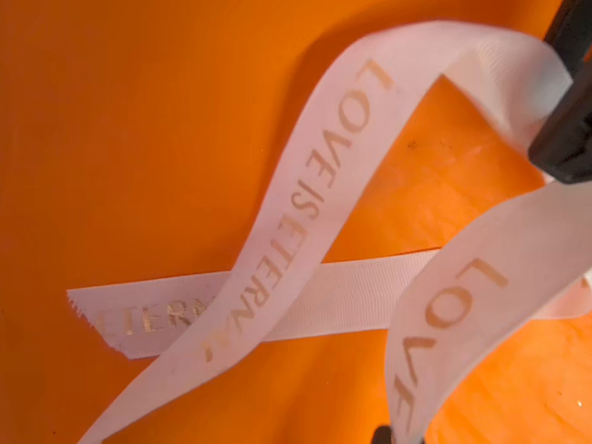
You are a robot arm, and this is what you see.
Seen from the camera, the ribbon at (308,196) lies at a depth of 13 cm.
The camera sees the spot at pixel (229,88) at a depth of 14 cm.
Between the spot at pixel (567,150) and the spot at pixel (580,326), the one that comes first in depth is the spot at pixel (567,150).
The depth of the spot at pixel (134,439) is 17 cm.
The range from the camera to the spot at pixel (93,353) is 17 cm.
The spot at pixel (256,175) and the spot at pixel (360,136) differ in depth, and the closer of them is the spot at pixel (360,136).
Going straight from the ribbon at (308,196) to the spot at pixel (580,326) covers 10 cm.
